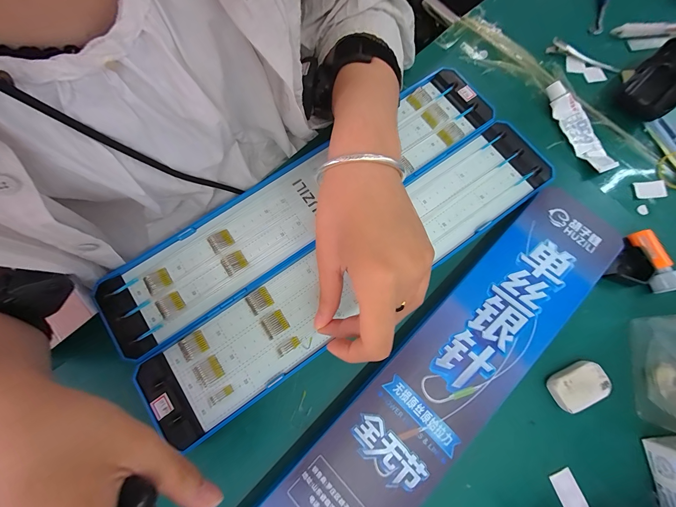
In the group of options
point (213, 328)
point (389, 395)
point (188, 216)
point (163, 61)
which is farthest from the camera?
point (188, 216)

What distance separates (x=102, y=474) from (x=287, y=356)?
0.138 meters

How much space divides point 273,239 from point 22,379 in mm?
193

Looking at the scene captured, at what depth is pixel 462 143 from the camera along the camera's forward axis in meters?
0.314

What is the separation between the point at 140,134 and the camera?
21.0cm

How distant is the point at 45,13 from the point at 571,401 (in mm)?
452

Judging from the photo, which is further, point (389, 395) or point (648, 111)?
point (648, 111)

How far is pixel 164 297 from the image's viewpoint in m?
0.272

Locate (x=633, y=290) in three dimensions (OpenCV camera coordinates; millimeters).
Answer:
(294, 37, 284)

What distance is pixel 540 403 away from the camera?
26.3cm

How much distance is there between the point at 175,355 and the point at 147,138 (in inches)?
7.36

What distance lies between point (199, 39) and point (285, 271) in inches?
7.44

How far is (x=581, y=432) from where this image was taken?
0.821 ft

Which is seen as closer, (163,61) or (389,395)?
(163,61)

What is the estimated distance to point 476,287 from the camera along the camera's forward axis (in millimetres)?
255

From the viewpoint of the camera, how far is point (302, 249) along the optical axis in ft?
0.939

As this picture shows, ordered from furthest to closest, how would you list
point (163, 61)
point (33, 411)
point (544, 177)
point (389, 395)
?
point (544, 177)
point (389, 395)
point (163, 61)
point (33, 411)

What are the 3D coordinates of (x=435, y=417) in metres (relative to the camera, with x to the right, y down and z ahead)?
(0.079, 0.132, 0.229)

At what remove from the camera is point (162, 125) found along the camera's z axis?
0.213 metres

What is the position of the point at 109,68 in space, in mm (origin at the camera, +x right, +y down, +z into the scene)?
(-139, -112, 173)

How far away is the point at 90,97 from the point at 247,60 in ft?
0.353

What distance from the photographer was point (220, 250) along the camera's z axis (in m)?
0.284

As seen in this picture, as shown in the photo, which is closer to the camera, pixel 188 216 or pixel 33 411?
pixel 33 411
